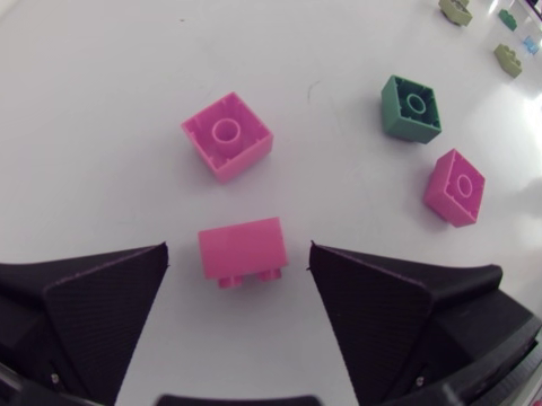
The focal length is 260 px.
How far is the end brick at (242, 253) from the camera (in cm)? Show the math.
Real size ≈ 3.0 cm
Endpoints: (202, 261), (283, 246)
Size in pixels = √((283 - 202)² + (261 - 246)²) = 82 px
Depth = focal length · real size / size in pixels = 260 · 3.0 / 82 = 9.5 cm
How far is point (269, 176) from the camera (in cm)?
13.1
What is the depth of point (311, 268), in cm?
11.2
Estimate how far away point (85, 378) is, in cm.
4.3
